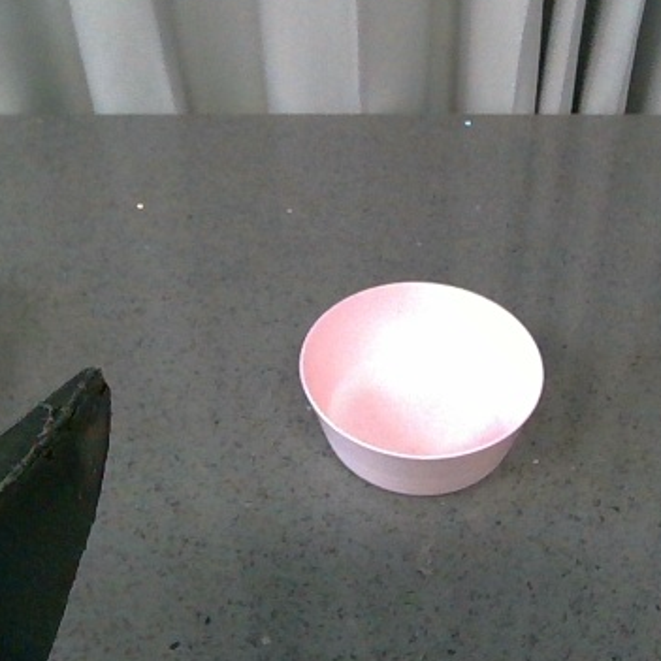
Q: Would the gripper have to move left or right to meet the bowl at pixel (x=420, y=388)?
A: right
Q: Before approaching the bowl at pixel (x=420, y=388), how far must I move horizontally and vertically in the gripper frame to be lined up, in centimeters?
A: 2.7 right, 22.7 down
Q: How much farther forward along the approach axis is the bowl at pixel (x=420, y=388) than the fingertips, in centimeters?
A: 24.7
